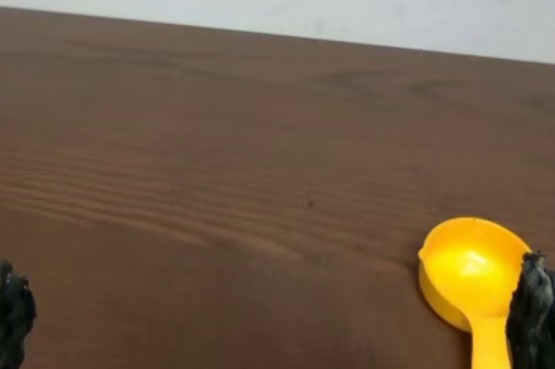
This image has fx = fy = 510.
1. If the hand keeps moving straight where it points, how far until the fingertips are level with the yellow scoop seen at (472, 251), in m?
0.184 metres
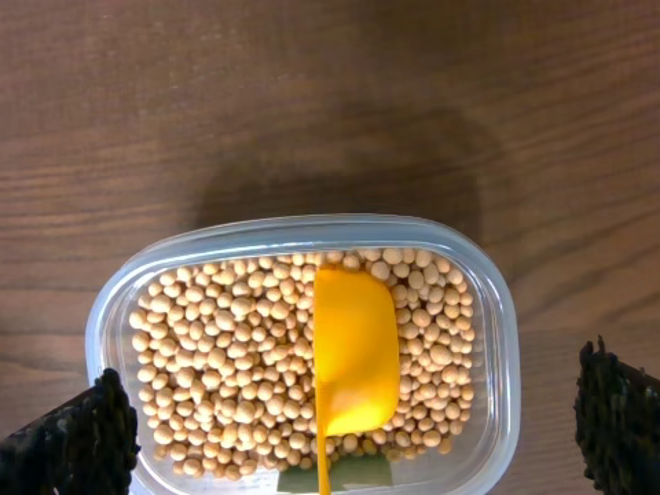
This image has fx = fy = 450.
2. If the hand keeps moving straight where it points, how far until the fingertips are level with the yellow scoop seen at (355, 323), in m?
0.067 metres
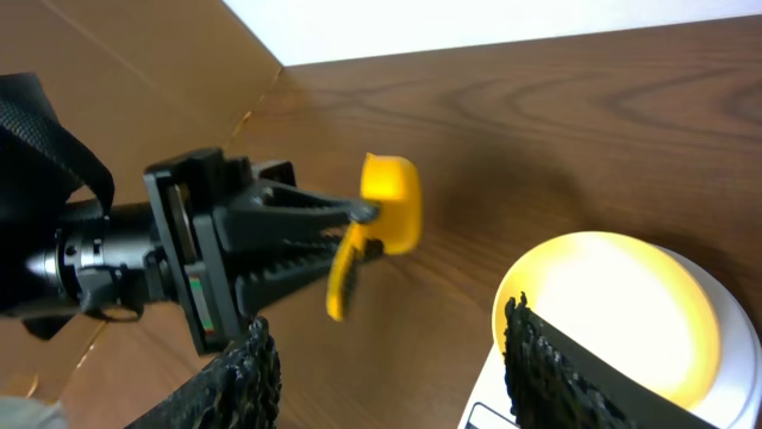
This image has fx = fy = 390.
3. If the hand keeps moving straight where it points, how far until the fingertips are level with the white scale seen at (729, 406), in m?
0.080 metres
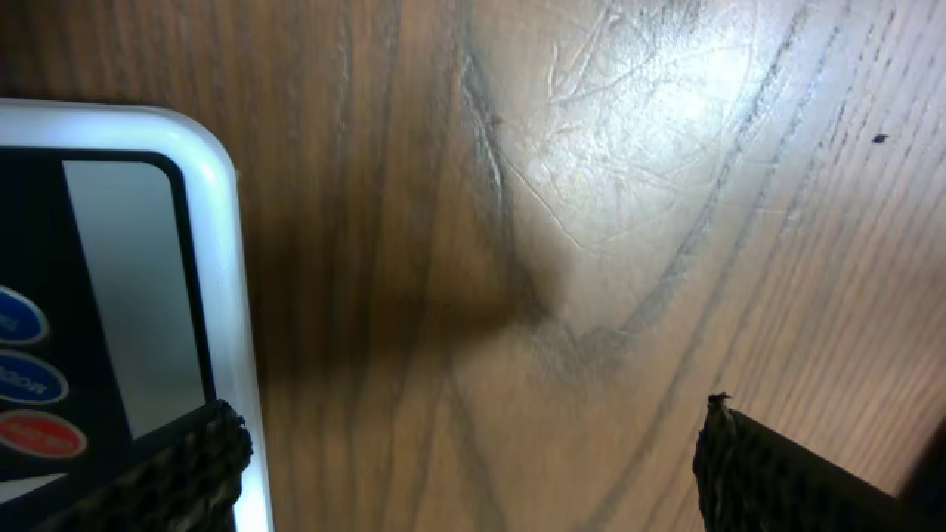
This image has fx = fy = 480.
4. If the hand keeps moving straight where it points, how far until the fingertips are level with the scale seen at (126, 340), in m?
0.005 metres
